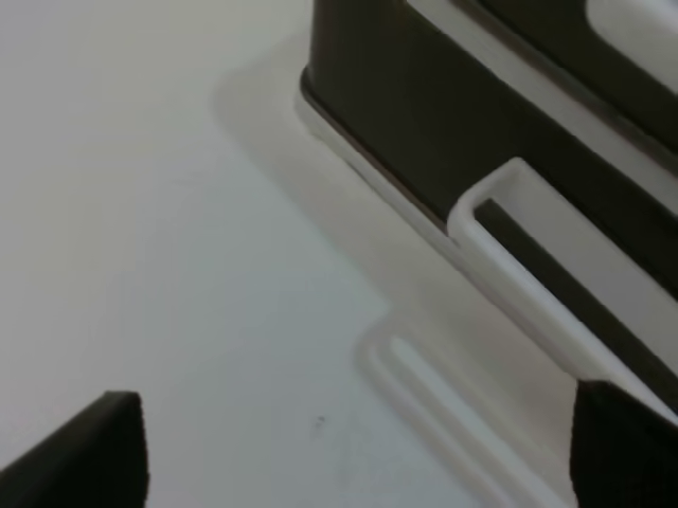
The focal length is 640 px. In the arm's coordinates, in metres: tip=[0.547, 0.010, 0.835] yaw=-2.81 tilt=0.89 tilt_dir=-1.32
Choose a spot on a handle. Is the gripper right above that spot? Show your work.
Handle: pixel (533, 203)
Where the gripper would land: (305, 498)
Gap right in the image ≈ 0.069 m
Gap up in the image ≈ 0.084 m
Image right, in the arm's axes = (cos(yaw), sin(yaw)) = (cos(-2.81), sin(-2.81)) = (-0.946, -0.326)
Image up, in the arm's axes = (-sin(yaw), cos(yaw)) = (0.326, -0.946)
Move = gap right · image right + gap up · image up = 0.069 · (-0.946, -0.326) + 0.084 · (0.326, -0.946) = (-0.038, -0.102) m
Target = tip + move = (0.547, 0.010) + (-0.038, -0.102) = (0.509, -0.092) m
Length of the move = √((-0.038)² + (-0.102)²) = 0.109 m
Lined up (within 0.02 m)? 0.109 ≥ 0.02, so no
